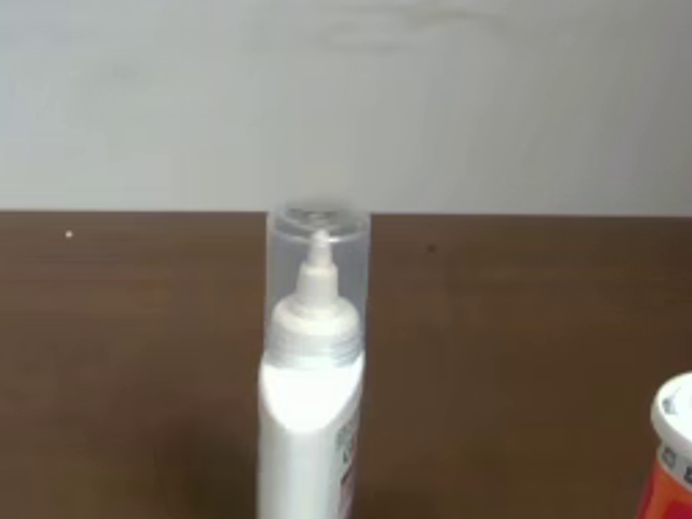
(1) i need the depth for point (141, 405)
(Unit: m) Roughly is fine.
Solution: 0.41 metres
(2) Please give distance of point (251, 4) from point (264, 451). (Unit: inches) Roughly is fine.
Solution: 15 inches
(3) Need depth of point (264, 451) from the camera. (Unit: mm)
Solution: 273 millimetres
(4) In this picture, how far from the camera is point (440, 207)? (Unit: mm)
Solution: 642 millimetres
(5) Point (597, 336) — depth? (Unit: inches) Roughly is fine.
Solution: 20 inches
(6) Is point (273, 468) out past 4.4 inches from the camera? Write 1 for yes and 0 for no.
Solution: 1
